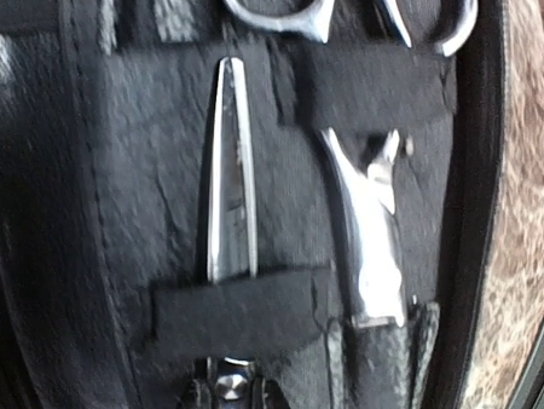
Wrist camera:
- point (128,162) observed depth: 7.9 centimeters.
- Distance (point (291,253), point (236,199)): 1.8 centimeters.
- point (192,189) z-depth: 8.3 centimeters.
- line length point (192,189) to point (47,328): 4.8 centimeters.
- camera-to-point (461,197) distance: 9.2 centimeters.
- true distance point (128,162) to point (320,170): 4.0 centimeters.
